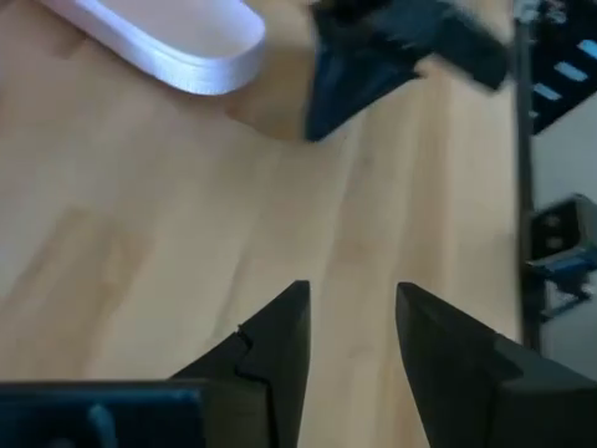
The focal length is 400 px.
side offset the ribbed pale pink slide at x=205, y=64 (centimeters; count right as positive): -7.6
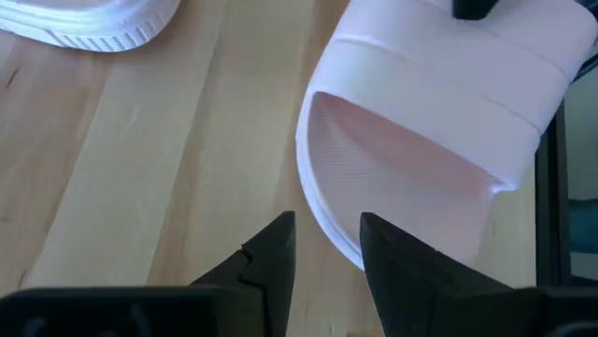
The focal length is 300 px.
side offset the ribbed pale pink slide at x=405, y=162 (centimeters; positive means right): 4.0
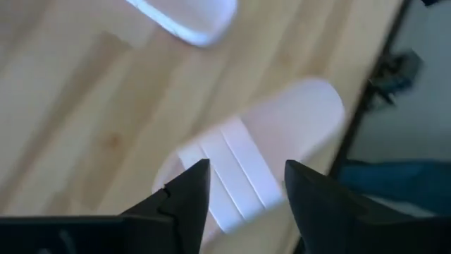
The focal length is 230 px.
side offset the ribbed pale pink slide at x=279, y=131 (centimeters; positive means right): 5.1
